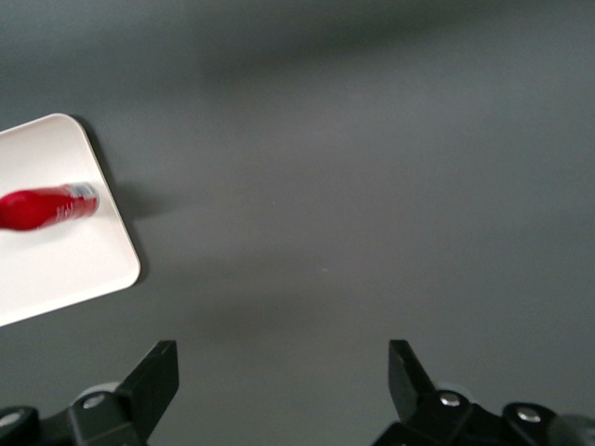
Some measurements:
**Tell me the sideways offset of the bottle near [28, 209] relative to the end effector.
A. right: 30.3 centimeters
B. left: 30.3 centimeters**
B

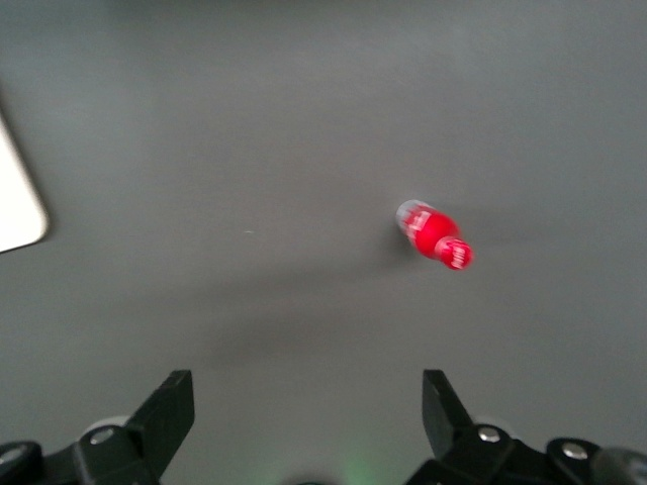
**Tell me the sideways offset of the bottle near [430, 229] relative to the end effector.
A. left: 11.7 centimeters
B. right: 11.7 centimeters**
B

